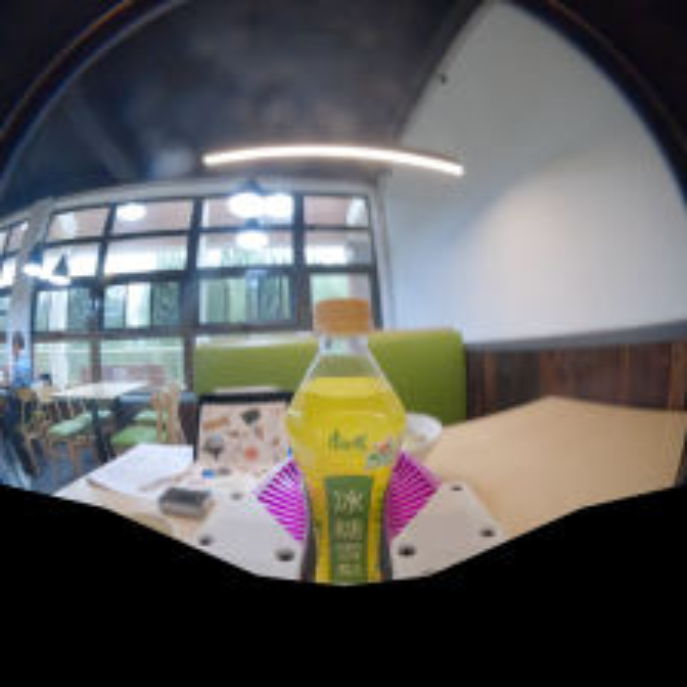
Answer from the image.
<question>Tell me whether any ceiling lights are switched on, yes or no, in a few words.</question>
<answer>Yes, they are lit.</answer>
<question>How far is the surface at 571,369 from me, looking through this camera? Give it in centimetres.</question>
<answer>About 63.1 centimetres</answer>
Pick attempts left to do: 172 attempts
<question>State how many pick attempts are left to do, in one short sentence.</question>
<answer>There are 172 attempts left to do.</answer>
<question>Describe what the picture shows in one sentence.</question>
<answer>A bottle of yellow drink with an orange cap stands in front of the camera in a cafe-like room with tables, chairs, a green padded seat and large windows.</answer>
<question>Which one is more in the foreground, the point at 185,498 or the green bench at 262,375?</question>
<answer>The point at 185,498</answer>
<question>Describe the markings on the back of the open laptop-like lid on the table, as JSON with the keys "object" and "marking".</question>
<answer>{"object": "laptop-like lid", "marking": "assorted stickers or printed pictures on a pale background"}</answer>
